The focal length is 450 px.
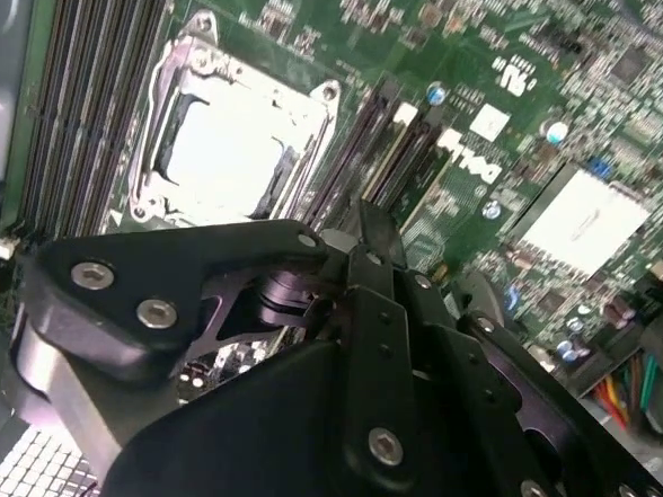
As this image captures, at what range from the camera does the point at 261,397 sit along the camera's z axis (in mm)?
72

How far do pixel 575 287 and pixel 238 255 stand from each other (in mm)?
201

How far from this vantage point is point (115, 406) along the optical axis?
6.7 cm

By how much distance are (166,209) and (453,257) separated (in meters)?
0.144

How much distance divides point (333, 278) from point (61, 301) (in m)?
0.068

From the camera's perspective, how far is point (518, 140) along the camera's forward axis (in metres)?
0.195

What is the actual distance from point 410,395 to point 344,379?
0.040 feet

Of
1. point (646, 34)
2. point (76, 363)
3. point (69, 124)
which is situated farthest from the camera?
point (69, 124)

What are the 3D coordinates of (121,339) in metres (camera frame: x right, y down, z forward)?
(-0.032, 0.014, 0.067)

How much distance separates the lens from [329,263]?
12.6 centimetres

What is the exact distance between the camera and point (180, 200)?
0.211 metres

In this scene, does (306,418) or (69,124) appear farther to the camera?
(69,124)

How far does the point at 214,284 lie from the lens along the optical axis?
3.66 inches

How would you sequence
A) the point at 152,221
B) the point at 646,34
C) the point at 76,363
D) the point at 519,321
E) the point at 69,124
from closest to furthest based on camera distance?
1. the point at 76,363
2. the point at 646,34
3. the point at 69,124
4. the point at 152,221
5. the point at 519,321

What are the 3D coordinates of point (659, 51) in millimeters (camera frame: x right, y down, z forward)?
(131, -79, 175)

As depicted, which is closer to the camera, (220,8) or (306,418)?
(306,418)

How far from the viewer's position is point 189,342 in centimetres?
7.3

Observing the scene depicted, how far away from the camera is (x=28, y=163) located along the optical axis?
0.209 metres

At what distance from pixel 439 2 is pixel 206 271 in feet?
0.474

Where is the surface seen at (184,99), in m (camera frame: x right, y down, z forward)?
(-0.061, -0.062, 0.187)

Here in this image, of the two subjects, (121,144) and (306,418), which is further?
(121,144)

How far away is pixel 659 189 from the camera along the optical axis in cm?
20.3

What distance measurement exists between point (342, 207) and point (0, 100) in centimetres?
15.4
